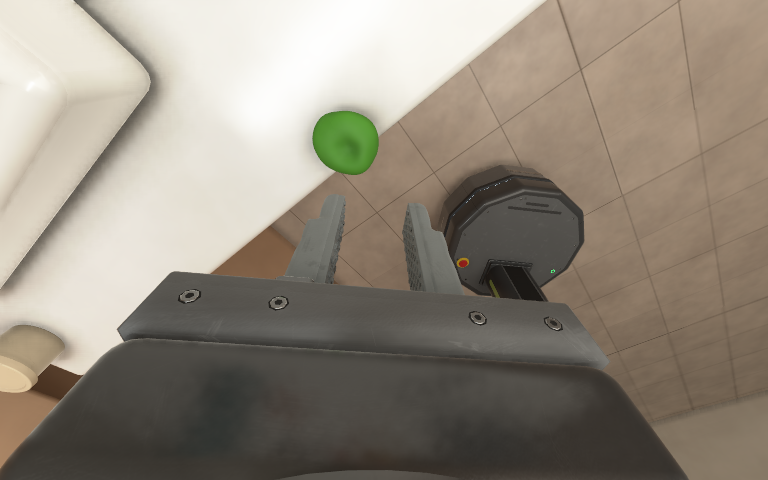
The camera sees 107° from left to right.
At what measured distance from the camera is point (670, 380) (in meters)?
2.086

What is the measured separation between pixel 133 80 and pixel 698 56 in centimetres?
154.9

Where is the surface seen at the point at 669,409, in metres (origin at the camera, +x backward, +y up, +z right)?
(-2.328, -1.389, 2.339)

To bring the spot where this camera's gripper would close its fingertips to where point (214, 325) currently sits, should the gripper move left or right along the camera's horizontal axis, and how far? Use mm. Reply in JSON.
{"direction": "left", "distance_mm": 32}

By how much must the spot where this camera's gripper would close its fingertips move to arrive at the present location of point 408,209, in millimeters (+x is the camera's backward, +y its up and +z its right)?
(8, 2, 18)

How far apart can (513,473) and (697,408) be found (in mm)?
3671

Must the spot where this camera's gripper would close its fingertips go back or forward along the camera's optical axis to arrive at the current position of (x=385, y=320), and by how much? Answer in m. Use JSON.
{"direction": "back", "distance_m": 0.094}

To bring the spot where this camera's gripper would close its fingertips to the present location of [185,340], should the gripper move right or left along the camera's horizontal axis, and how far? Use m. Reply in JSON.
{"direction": "left", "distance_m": 0.037}

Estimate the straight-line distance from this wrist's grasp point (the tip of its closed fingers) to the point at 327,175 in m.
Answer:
0.129

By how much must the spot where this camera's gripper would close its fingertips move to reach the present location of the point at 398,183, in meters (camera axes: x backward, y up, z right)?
(-1.042, 0.225, 0.067)

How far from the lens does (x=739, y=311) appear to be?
66.16 inches

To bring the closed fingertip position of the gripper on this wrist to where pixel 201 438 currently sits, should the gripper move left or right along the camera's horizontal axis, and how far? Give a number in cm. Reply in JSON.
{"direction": "left", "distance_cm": 2.3}

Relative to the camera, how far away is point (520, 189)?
954mm

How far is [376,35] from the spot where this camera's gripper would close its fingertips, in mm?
145

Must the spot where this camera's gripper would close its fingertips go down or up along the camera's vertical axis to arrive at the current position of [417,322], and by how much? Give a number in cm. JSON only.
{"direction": "down", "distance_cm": 3.5}

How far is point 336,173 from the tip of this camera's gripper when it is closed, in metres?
1.064

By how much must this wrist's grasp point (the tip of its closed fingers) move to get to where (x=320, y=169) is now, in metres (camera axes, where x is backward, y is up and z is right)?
(-0.104, 0.052, -0.055)

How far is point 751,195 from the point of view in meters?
1.259

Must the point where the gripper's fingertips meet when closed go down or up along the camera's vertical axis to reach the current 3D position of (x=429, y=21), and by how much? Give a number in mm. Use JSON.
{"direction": "up", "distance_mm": 144}

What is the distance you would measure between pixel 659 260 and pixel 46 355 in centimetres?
215.3
